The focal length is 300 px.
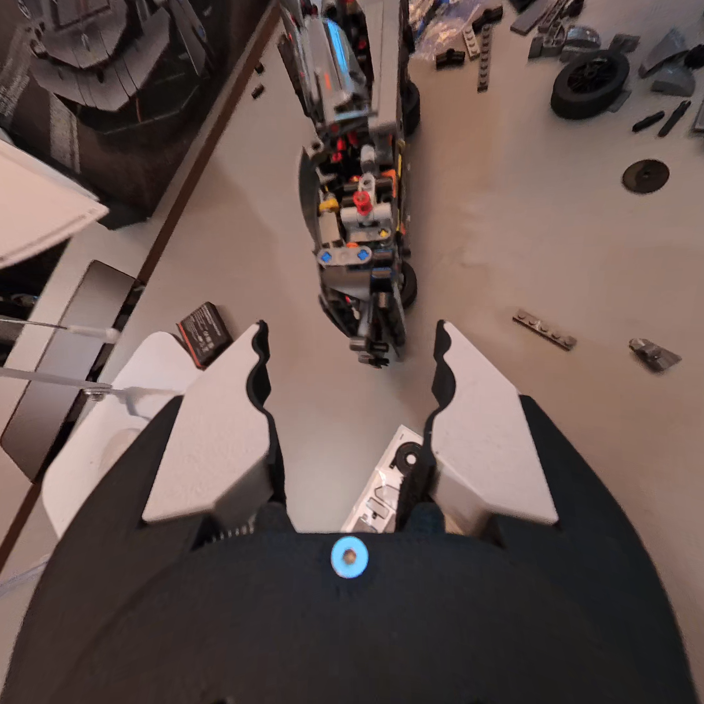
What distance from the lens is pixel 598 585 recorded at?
49mm

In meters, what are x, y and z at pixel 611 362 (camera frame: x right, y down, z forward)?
(0.162, 0.006, 0.184)

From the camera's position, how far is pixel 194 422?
0.260 ft

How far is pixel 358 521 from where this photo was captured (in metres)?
0.21

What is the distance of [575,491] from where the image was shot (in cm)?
6.3

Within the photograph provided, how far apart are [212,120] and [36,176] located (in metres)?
0.25

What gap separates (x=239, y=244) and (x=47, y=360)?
11.51 inches

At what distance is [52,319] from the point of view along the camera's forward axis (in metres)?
0.38

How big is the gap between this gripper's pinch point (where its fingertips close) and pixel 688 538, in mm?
214

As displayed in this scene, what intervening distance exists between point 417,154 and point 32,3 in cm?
31.5

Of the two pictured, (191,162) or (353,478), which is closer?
(353,478)

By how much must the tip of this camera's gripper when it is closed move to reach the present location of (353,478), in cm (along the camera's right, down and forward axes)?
(0.1, 11.0, 6.9)

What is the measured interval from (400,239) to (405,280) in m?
0.05

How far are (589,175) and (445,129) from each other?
0.389ft

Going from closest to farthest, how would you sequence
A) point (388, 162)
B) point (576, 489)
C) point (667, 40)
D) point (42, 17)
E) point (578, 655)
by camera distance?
1. point (578, 655)
2. point (576, 489)
3. point (388, 162)
4. point (667, 40)
5. point (42, 17)

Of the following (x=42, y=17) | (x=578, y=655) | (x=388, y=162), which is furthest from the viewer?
(x=42, y=17)

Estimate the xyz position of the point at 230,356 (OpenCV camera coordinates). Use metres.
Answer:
(-0.043, 0.002, 0.105)

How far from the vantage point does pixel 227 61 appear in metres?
0.35

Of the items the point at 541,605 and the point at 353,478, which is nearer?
the point at 541,605

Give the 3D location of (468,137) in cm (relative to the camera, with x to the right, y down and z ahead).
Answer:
(9.6, -17.8, 24.5)

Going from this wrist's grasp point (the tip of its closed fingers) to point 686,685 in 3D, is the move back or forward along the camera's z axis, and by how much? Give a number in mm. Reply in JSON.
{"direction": "back", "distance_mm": 112}

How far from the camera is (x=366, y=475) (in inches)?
8.58

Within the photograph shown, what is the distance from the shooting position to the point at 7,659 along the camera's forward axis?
0.960 feet

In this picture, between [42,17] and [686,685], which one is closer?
[686,685]

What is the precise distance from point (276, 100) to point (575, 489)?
42.4 cm

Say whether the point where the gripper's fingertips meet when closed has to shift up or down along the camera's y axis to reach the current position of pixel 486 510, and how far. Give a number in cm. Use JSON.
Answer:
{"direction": "down", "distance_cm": 4.8}

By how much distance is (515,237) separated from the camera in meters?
0.22
